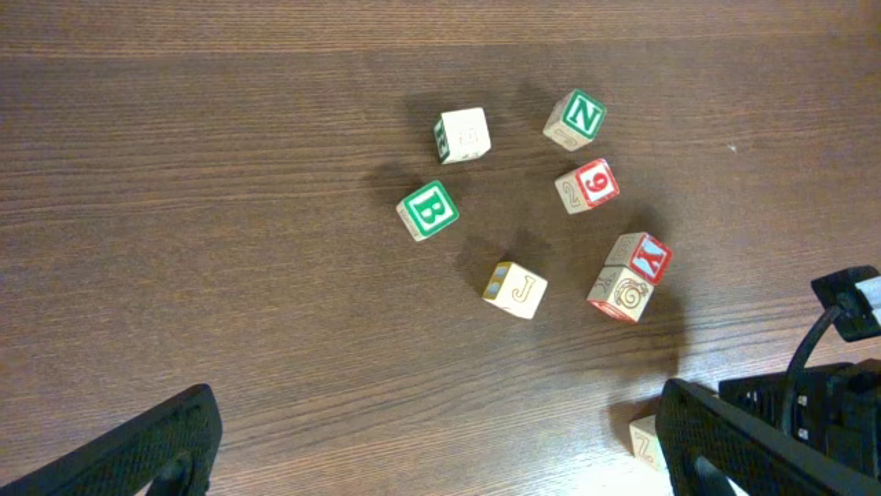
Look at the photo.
(1) Need the vertical delta between the gripper's pointing axis and the pale outlined cube located at (x=460, y=128) in end-effector coordinates. Answer in mm. No need to be exact. Return JSON. Positive means down.
Solution: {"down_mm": -10}
(2) On which side, left or right, of the fingers is the pale outlined cube located at (x=460, y=128)? Return JSON.
Solution: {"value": "right"}
(3) How big is the gap between the gripper tips and the pale block located at (x=515, y=288) (mm)? No need to be exact. Return JSON.
Solution: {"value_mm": 224}
(4) Would the hand remain short of the pale outlined cube located at (x=460, y=128) following a 100 millimetres forward move along its axis? Return JSON.
Solution: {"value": true}
